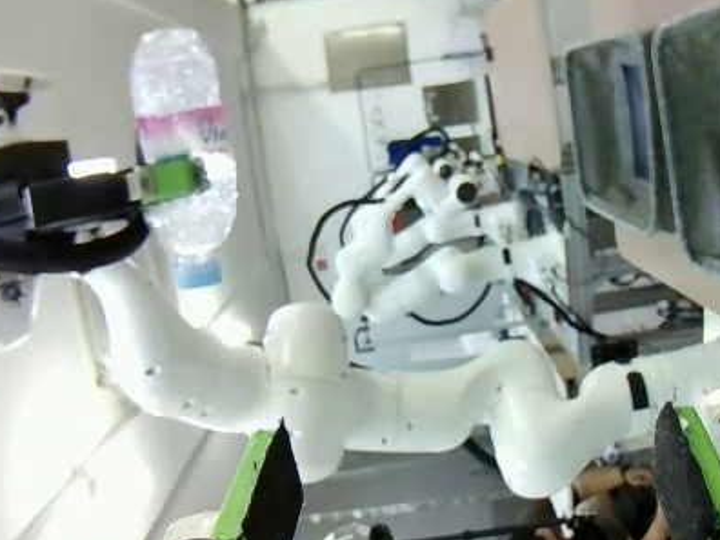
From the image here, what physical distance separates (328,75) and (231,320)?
2.768m

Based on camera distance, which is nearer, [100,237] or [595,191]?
[100,237]

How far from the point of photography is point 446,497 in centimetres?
434.9

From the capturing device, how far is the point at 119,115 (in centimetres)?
339.1

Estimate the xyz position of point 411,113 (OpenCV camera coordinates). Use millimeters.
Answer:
(472, -1470, 6153)

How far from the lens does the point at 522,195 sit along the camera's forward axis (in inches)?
91.65

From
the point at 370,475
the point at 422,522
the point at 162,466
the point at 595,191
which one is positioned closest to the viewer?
the point at 595,191

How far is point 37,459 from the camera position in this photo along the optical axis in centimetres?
226.8

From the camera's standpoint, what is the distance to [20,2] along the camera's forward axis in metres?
2.413

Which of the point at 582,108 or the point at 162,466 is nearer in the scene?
the point at 582,108

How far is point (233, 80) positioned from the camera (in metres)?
5.774

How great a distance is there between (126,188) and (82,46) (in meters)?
3.053

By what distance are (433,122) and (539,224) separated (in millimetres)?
4197

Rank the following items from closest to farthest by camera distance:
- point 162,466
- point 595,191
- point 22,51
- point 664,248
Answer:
point 664,248 < point 595,191 < point 22,51 < point 162,466

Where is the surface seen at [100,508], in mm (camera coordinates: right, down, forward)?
(-1139, 1019, 2622)

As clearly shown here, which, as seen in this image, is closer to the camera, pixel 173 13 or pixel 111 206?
pixel 111 206

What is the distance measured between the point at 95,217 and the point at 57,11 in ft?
9.518

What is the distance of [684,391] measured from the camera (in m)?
0.837

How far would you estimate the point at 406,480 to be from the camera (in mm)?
4548

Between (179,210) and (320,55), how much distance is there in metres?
6.133

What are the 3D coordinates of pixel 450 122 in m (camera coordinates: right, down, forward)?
(0.829, -1.382, 6.117)

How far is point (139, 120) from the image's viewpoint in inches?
16.22

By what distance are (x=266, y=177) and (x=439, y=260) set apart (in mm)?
4524
